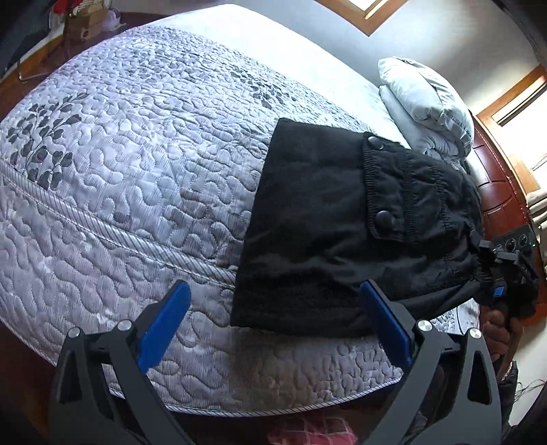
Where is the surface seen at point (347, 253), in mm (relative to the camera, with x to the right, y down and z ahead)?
(67, 22, 185)

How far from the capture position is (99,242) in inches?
6.19

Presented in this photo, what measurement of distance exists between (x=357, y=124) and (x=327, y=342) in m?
0.685

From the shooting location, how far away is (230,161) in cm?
27.2

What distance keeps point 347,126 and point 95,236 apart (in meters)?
0.673

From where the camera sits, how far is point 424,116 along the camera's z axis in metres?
0.795

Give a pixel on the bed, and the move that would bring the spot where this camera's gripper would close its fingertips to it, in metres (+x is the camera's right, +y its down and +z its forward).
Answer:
(137, 171), offset (-0.153, -0.099, 0.067)

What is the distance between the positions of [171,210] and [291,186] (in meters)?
0.126

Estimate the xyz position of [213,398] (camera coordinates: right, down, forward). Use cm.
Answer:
(-5.9, 16.7, 15.4)

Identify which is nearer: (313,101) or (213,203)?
(213,203)

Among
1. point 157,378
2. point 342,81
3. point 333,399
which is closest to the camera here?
point 157,378

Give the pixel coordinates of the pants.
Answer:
(342, 240)

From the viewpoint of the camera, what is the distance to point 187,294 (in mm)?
114

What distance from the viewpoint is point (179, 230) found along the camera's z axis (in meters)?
0.205

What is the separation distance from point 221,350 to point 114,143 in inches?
10.47

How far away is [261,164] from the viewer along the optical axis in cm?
29.9

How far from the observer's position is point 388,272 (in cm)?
18.4

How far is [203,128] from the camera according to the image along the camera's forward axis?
10.78 inches
